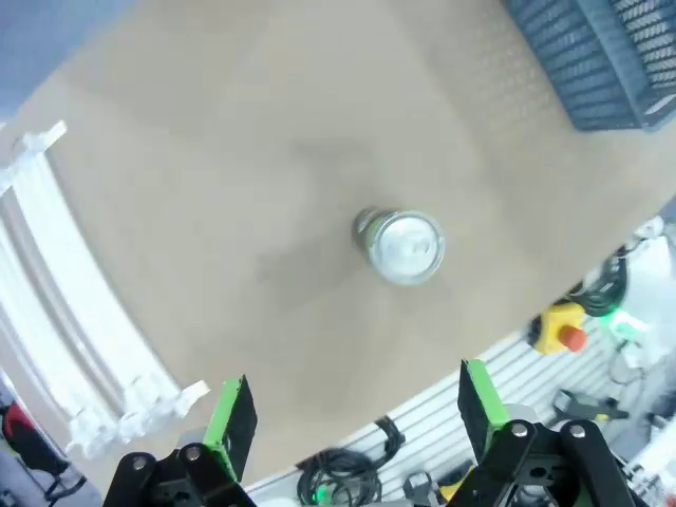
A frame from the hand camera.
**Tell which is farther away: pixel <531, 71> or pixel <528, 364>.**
Pixel <528, 364>.

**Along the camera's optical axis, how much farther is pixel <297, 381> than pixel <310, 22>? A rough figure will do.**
Approx. 8 cm.

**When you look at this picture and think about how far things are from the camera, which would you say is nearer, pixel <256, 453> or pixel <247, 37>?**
Pixel <247, 37>.

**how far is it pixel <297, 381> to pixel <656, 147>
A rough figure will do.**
Approx. 63 cm.

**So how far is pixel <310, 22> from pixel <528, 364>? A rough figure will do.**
Approx. 64 cm.

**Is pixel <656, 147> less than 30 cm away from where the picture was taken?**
No.

